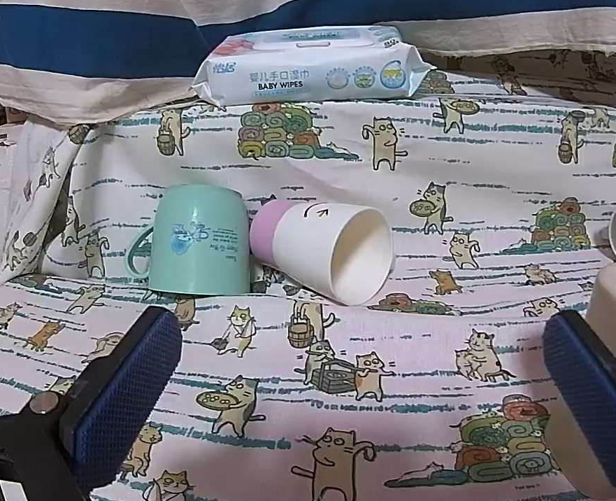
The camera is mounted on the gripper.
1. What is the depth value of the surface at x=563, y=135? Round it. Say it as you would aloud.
Fourteen inches
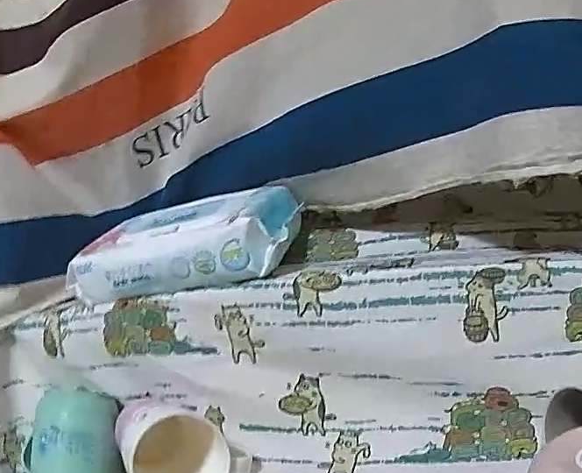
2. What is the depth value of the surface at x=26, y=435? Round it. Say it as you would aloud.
Twenty inches
